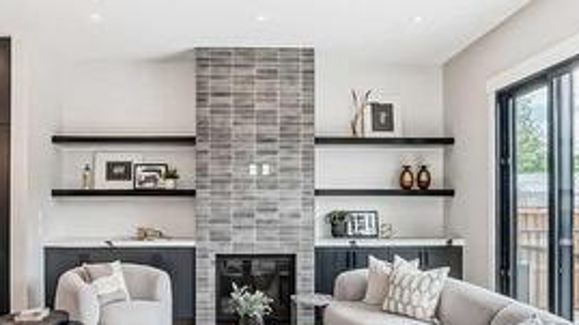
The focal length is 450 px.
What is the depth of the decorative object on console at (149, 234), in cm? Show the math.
Edge pixels: (135, 235), (167, 236)
Actual span ~ 36.3 cm
Span in pixels = sqrt((167 - 135)**2 + (236 - 235)**2) = 32 px
Distance from the camera = focal length * actual span / span in pixels = 450 * 36.3 / 32 = 510.5 cm
